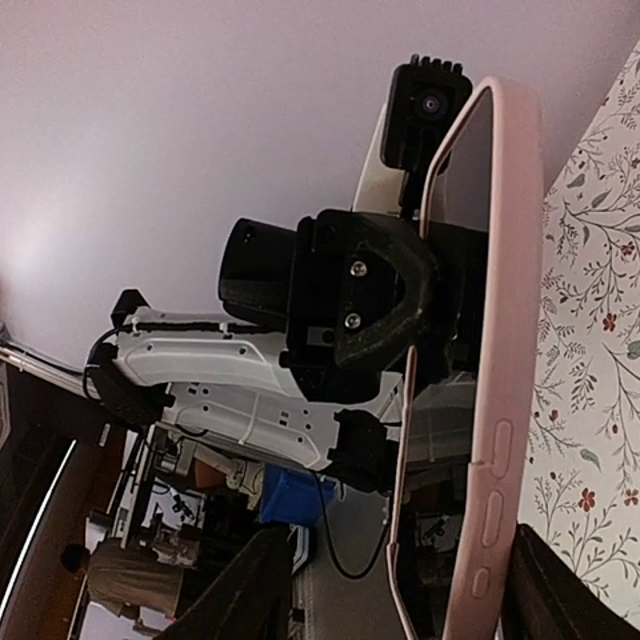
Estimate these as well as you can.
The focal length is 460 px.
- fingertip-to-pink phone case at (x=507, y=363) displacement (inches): right 0.9, up 1.7, forward 0.5
